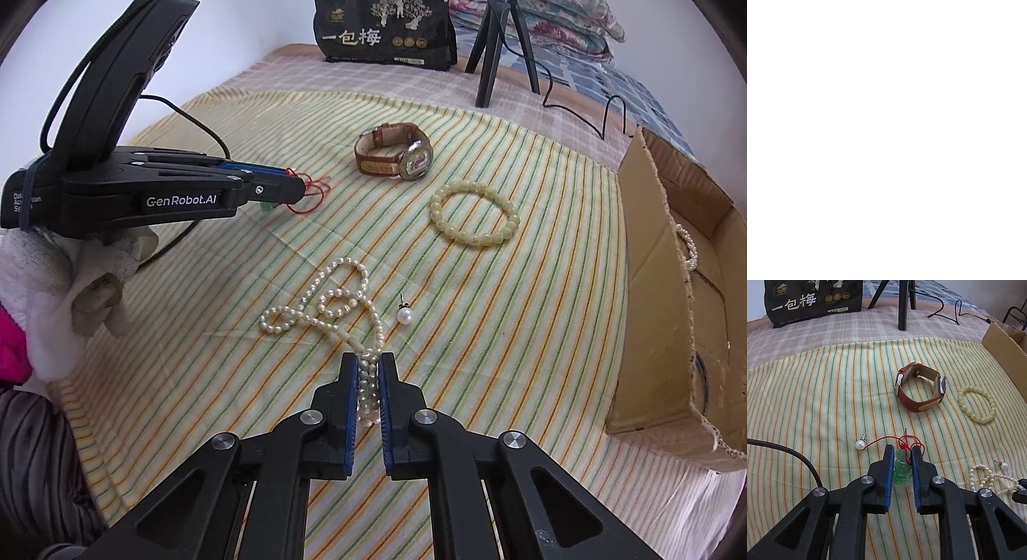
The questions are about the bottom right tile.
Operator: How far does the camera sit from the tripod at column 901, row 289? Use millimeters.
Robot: 220 mm
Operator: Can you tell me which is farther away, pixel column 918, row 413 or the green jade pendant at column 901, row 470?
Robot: Pixel column 918, row 413
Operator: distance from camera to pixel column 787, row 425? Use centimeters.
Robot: 14.1 cm
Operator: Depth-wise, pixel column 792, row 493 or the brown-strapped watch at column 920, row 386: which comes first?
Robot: Pixel column 792, row 493
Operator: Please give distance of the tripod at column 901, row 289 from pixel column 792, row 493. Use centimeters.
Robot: 35.1 cm
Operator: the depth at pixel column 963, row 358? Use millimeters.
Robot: 221 mm
